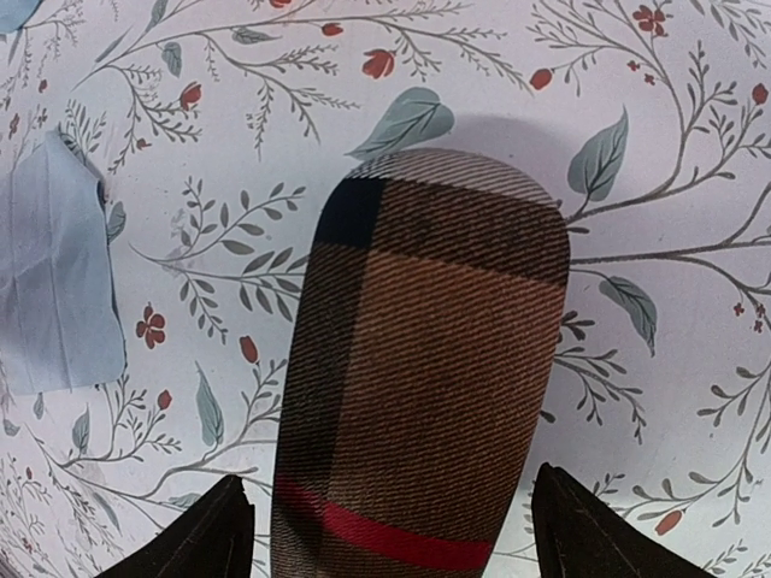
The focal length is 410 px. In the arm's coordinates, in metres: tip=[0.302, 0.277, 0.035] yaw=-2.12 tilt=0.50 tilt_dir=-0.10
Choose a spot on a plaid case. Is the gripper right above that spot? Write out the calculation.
Plaid case: pixel (427, 330)
Where the gripper would land: (392, 496)
Gap right in the image ≈ 0.010 m
Gap up in the image ≈ 0.043 m
Image right, in the arm's axes = (cos(yaw), sin(yaw)) = (cos(-2.12), sin(-2.12)) = (-0.522, -0.853)
Image up, in the arm's axes = (-sin(yaw), cos(yaw)) = (0.853, -0.522)
Move = gap right * image right + gap up * image up = 0.010 * (-0.522, -0.853) + 0.043 * (0.853, -0.522) = (0.031, -0.031) m
Goal = tip + move = (0.302, 0.277) + (0.031, -0.031) = (0.333, 0.246) m
Distance to move = sqrt(0.031^2 + (-0.031)^2) = 0.044 m
Lined up (within 0.02 m)? 0.044 >= 0.02, so no
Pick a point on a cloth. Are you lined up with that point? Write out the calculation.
Cloth: pixel (60, 330)
Where the gripper would land: (392, 496)
Gap right in the image ≈ -0.175 m
Gap up in the image ≈ 0.035 m
Image right, in the arm's axes = (cos(yaw), sin(yaw)) = (cos(-2.12), sin(-2.12)) = (-0.522, -0.853)
Image up, in the arm's axes = (-sin(yaw), cos(yaw)) = (0.853, -0.522)
Move = gap right * image right + gap up * image up = -0.175 * (-0.522, -0.853) + 0.035 * (0.853, -0.522) = (0.121, 0.131) m
Goal = tip + move = (0.302, 0.277) + (0.121, 0.131) = (0.423, 0.408) m
Distance to move = sqrt(0.121^2 + 0.131^2) = 0.178 m
Lined up (within 0.02 m)? 0.178 >= 0.02, so no
